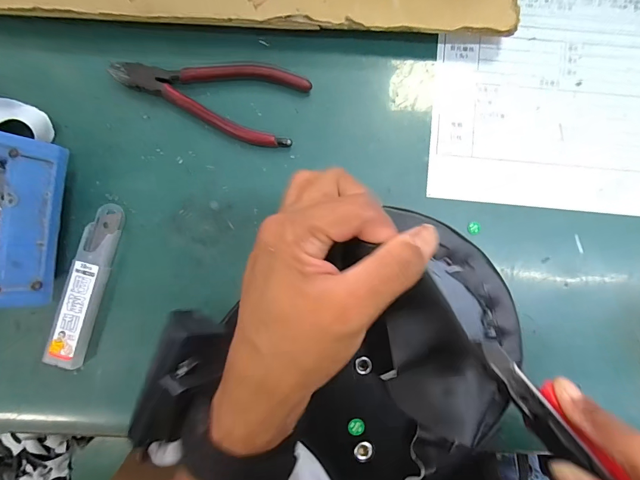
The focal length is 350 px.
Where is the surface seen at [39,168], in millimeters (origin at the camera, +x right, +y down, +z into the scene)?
(-202, -51, 251)

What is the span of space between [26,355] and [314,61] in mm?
331

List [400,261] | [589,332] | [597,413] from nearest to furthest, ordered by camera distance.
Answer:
[400,261] < [597,413] < [589,332]

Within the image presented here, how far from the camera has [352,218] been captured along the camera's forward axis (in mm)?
148

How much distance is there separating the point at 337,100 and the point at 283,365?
223mm

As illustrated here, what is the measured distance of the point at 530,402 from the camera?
203mm

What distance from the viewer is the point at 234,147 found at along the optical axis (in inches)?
11.12

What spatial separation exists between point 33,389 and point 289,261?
27.7 centimetres

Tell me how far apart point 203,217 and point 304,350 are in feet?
0.59

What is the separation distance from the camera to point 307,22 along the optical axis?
0.882 feet

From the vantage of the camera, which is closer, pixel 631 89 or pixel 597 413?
pixel 597 413

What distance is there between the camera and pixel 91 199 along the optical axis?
0.924 feet

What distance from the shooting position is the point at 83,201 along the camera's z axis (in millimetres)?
281

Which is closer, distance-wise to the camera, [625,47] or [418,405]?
[418,405]

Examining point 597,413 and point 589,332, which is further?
point 589,332

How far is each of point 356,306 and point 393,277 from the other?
0.02 m

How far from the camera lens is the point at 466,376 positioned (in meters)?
0.21

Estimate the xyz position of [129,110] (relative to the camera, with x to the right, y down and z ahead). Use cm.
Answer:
(-15.5, -10.6, 28.4)

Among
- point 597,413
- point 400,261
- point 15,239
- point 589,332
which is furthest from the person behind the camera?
point 589,332

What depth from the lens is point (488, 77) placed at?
28.4 centimetres

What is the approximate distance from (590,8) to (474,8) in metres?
0.11

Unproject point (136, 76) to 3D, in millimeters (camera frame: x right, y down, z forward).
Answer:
(-147, -131, 279)

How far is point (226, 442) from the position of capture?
0.15 m
